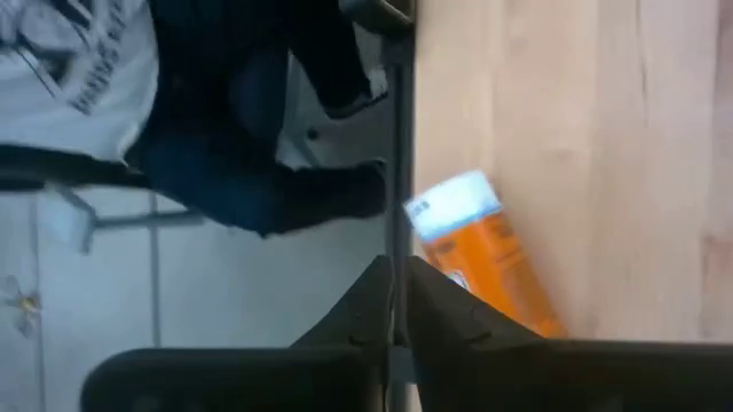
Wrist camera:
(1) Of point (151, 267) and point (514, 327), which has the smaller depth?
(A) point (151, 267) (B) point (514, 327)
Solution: B
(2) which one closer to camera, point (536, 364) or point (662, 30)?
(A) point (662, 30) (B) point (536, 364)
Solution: B
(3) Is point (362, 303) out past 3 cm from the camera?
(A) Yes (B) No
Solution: A
